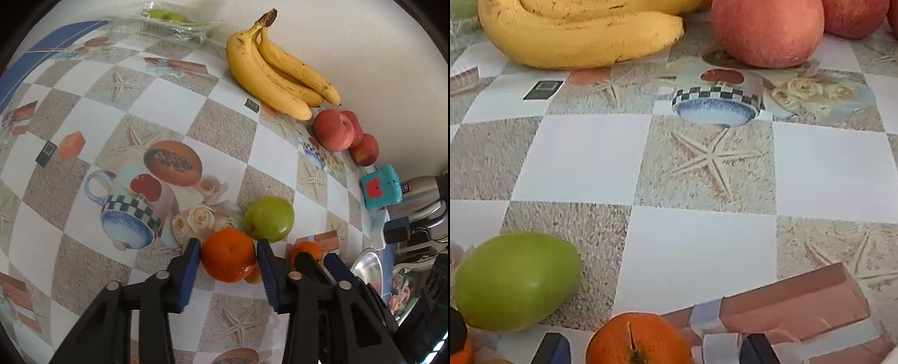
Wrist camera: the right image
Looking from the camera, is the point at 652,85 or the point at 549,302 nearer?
the point at 549,302

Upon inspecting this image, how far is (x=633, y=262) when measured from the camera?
0.168 m

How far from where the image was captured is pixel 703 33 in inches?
11.33

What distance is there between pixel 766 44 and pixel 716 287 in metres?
0.145

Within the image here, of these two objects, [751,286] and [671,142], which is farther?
[671,142]

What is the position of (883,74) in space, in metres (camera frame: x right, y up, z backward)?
(0.144, 0.079, -0.242)

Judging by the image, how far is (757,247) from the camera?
6.56 inches

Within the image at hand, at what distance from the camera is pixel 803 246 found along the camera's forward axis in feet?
0.540

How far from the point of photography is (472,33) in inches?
13.34

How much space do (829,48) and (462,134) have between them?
261 millimetres

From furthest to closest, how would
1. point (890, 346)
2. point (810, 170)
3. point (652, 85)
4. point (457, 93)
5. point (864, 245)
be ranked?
point (457, 93) → point (652, 85) → point (810, 170) → point (864, 245) → point (890, 346)

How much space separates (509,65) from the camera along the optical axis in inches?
11.28

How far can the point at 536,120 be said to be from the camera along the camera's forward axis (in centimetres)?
23.1

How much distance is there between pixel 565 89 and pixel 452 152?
3.31 inches

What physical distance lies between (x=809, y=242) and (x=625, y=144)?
106mm

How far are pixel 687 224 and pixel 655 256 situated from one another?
0.83 inches

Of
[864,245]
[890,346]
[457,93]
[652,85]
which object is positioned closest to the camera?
[890,346]

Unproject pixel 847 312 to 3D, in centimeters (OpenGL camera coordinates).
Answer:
(7.1, -5.0, -14.4)

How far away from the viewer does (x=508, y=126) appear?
23.2cm

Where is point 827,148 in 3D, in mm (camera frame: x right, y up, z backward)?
(80, 19, -198)

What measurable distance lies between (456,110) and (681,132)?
16.8cm

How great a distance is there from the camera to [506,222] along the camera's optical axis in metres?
0.188

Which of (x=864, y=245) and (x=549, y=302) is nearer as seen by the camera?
(x=549, y=302)
